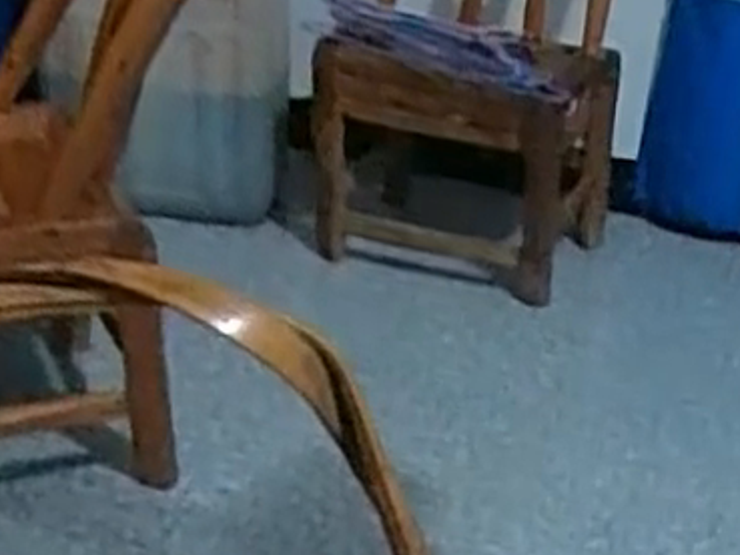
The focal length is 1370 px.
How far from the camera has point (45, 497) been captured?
137.2 cm

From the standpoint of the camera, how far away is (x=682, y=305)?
5.842 feet

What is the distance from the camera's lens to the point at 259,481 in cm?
142.6

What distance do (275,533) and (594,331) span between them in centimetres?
55.7

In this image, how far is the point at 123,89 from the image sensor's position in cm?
137.7

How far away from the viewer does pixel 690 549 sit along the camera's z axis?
52.81 inches

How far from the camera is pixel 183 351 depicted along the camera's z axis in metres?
1.675

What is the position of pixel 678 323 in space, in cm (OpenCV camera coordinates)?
(40.2, 5.9, 174.4)

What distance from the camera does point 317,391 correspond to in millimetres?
529

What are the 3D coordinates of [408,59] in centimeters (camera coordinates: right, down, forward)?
(5.1, -25.6, 166.8)

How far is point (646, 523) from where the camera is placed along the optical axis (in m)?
1.384

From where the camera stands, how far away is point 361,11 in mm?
1732

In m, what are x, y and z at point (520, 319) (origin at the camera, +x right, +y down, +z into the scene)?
(0.198, 0.055, 1.775)

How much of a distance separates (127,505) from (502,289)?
62.4 cm
